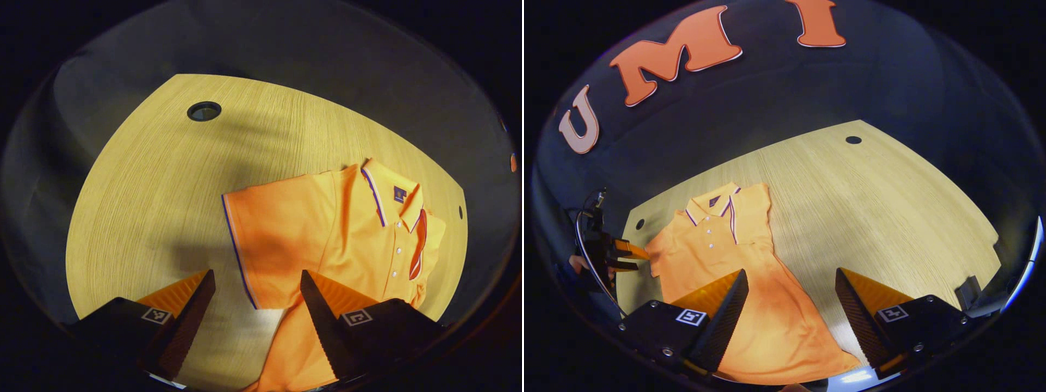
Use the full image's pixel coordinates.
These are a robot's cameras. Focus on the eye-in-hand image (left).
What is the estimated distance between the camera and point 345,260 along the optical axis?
0.188 m

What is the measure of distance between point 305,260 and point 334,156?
185 mm

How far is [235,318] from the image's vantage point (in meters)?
0.153

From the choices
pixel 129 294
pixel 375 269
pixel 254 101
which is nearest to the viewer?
pixel 129 294

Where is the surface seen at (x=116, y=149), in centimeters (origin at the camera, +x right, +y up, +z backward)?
(-23.3, 8.9, -19.8)

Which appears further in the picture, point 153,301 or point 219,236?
point 219,236

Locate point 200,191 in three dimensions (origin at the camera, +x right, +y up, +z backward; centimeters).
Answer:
(-7.3, 0.7, -20.0)

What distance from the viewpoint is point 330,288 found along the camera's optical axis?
0.107 meters

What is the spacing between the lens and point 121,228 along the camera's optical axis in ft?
0.538

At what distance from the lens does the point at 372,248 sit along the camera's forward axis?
0.656ft

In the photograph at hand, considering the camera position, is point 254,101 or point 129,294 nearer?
point 129,294

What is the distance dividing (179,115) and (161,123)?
3.4 centimetres

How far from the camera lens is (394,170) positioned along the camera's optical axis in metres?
0.278

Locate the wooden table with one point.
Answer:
(149, 179)

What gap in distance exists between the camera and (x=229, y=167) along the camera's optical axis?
21.7 cm

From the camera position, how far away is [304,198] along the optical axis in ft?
0.713

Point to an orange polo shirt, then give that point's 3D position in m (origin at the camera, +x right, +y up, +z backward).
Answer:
[345,234], at (0.110, -0.056, -0.202)

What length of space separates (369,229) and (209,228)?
0.215 meters

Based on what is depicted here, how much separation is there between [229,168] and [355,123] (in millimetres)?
293
